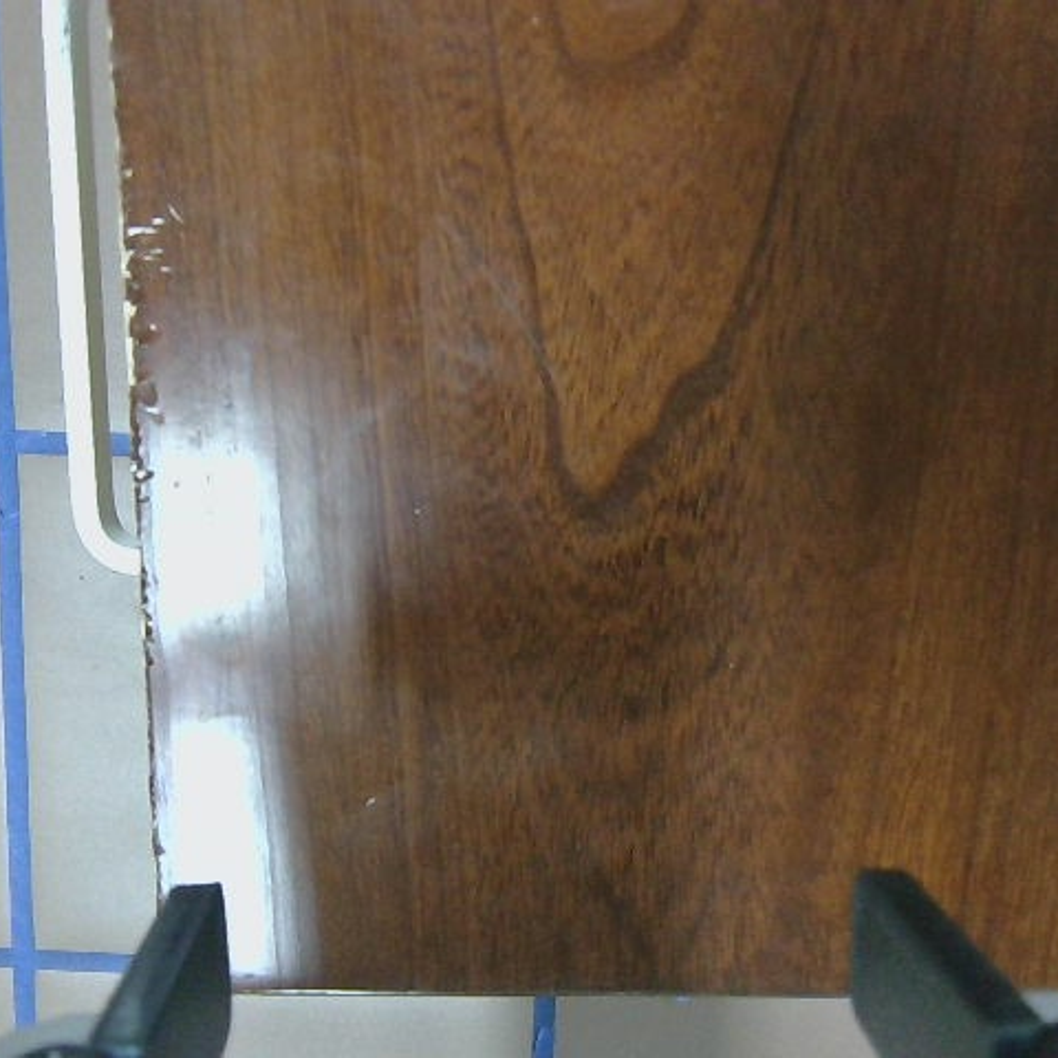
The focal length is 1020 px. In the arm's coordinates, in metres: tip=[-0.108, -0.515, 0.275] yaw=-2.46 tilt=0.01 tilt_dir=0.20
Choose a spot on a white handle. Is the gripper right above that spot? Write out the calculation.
White handle: at (102, 530)
Where the gripper would land: (514, 749)
Gap right in the image ≈ -0.110 m
Gap up in the image ≈ 0.048 m
Image right, in the arm's axes = (cos(yaw), sin(yaw)) = (cos(-2.46), sin(-2.46)) = (-0.777, -0.630)
Image up, in the arm's axes = (-sin(yaw), cos(yaw)) = (0.630, -0.777)
Move = gap right × image right + gap up × image up = -0.110 × (-0.777, -0.630) + 0.048 × (0.630, -0.777) = (0.116, 0.032) m
Target = tip + move = (-0.108, -0.515) + (0.116, 0.032) = (0.008, -0.483) m
Distance to move = √(0.116² + 0.032²) = 0.120 m
Lined up (within 0.02 m)? 0.120 ≥ 0.02, so no
